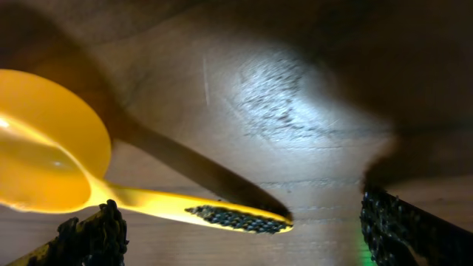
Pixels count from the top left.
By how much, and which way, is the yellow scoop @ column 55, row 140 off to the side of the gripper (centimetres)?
6.0 cm left
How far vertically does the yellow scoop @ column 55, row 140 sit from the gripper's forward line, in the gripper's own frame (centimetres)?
3.6 cm up
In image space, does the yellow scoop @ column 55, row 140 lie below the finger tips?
no
